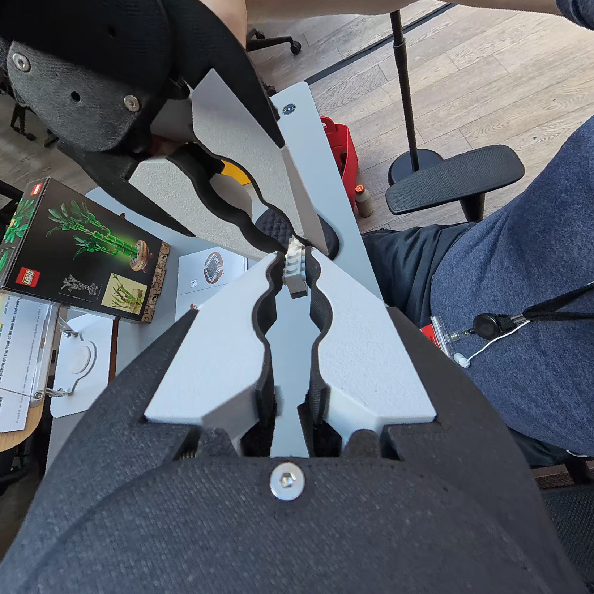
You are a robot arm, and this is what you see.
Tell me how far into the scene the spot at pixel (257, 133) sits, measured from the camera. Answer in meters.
0.124m
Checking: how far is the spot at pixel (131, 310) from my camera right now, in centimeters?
60.0cm
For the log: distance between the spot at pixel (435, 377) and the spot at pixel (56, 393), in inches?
31.0in
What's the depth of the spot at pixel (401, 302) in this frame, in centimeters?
54.5cm
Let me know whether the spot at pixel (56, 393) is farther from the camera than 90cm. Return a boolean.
false
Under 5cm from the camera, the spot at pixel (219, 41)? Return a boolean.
false
